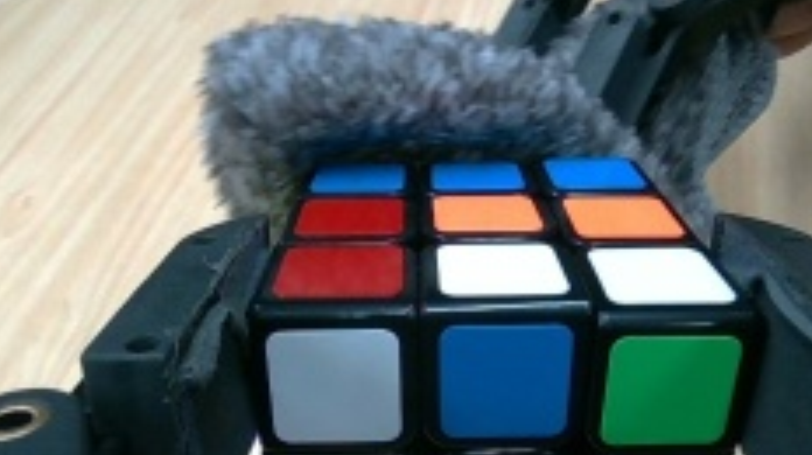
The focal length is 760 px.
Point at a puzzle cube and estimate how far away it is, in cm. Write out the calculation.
Position in the image: (495, 435)
Edges: (262, 417), (742, 407)
Size in the image = √((742 - 262)² + (417 - 407)²) = 480 px
Real size ≈ 5.5 cm
Distance from the camera = focal length · real size / size in the image = 760 · 5.5 / 480 = 8.7 cm
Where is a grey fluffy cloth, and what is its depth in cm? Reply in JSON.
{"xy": [435, 89], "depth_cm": 12.0}
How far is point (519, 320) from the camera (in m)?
0.08
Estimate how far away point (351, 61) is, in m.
0.12
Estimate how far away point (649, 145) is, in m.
0.16
